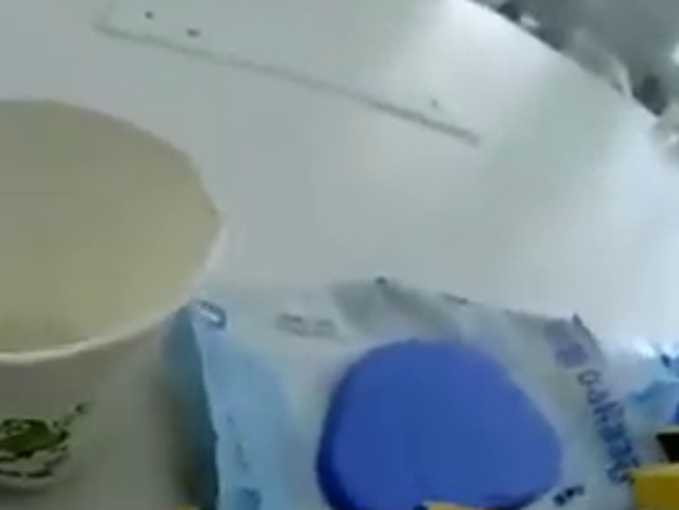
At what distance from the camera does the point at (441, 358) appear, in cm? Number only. 21.5
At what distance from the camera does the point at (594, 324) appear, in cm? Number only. 32.2
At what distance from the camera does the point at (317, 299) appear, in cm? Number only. 21.1
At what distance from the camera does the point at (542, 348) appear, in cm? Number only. 25.1
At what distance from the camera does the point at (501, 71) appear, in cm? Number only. 65.2
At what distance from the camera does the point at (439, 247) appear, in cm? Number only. 29.4
